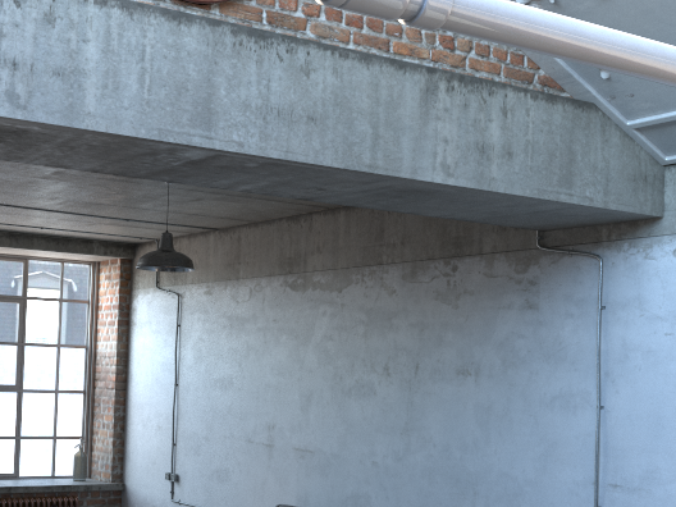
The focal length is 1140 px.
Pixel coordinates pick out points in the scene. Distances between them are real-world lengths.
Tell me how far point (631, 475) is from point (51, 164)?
4351 millimetres

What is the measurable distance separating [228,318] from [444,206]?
531 centimetres

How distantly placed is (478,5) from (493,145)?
4444 mm

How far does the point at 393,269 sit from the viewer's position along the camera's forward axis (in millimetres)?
10065

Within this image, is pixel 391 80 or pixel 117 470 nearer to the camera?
pixel 391 80

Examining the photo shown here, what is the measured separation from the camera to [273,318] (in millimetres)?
11626

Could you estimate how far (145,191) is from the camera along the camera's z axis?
10.2 m

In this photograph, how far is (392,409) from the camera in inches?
390

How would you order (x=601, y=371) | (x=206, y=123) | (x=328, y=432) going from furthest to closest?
(x=328, y=432), (x=601, y=371), (x=206, y=123)

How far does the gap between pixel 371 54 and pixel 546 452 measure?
3.53 meters

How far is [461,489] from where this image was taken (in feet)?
29.8

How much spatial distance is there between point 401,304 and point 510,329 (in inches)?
53.8

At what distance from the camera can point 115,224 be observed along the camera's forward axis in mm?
12620

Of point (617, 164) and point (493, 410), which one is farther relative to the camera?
point (493, 410)

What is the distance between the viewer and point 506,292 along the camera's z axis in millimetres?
8892

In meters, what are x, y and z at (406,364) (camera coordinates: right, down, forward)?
(0.59, 0.96, 9.80)

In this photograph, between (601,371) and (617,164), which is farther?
(601,371)

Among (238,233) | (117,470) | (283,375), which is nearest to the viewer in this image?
(283,375)

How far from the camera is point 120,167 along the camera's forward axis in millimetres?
6346

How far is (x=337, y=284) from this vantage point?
35.3 ft

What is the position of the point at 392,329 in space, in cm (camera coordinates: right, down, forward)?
(48, 67, 1001)

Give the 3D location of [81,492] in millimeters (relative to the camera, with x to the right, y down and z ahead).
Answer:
(-3207, 2983, 13913)

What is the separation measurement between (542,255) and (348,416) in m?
2.73
